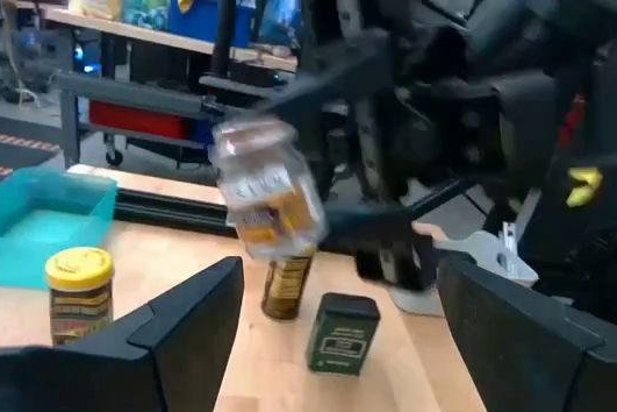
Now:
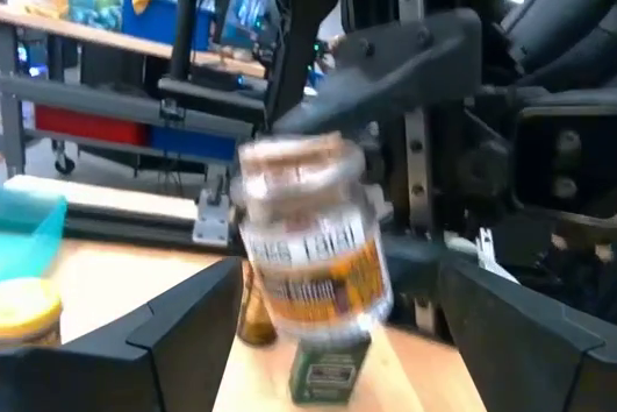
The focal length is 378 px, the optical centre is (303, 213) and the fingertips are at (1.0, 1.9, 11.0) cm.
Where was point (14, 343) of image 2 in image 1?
[77, 296]
